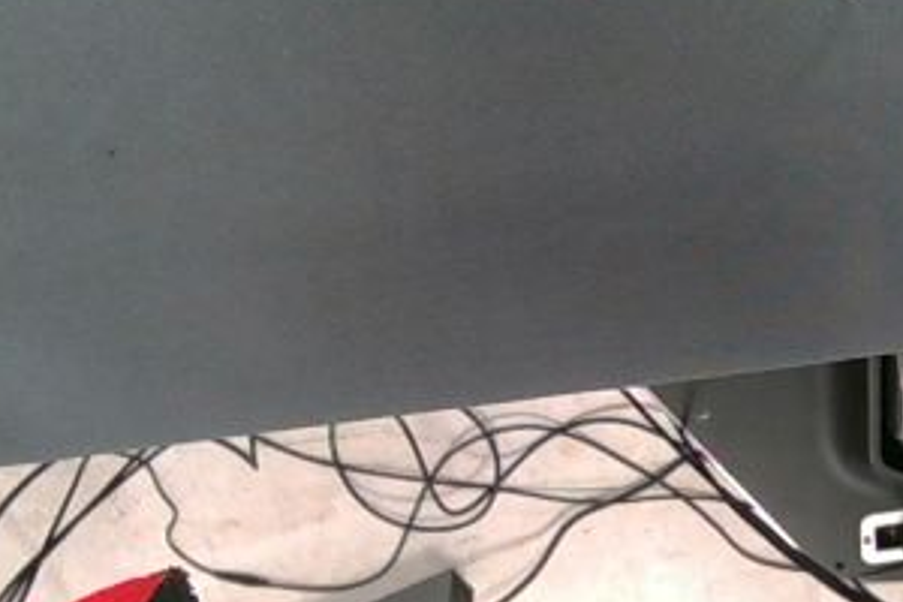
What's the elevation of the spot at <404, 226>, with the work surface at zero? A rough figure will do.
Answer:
0 centimetres
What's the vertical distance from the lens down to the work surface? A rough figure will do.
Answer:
19 centimetres
